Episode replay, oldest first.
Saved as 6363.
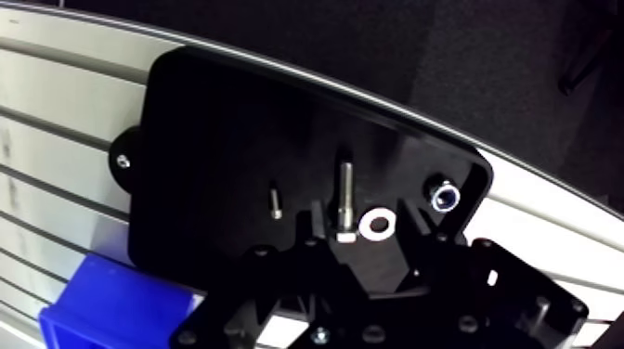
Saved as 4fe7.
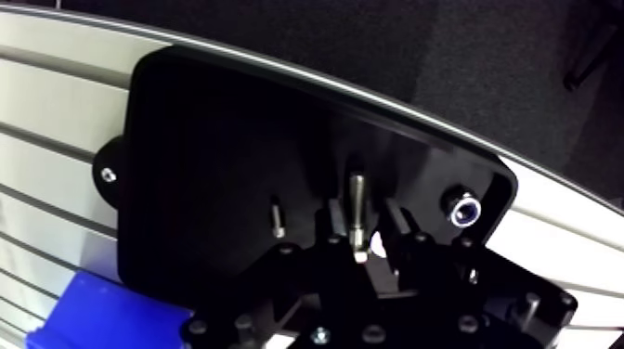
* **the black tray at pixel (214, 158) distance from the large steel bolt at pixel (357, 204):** 7.4 centimeters.
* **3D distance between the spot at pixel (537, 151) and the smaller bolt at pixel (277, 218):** 137.8 centimeters.
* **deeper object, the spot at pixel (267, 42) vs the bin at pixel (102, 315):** The spot at pixel (267, 42).
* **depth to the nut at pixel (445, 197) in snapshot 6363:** 20.1 centimeters.
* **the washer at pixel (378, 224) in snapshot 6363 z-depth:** 21.8 centimeters.
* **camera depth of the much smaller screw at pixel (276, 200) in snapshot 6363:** 20.6 centimeters.
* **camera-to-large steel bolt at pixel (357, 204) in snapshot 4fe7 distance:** 17.3 centimeters.
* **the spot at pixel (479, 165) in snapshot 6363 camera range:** 18.8 centimeters.
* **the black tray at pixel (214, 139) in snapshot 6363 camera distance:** 19.4 centimeters.
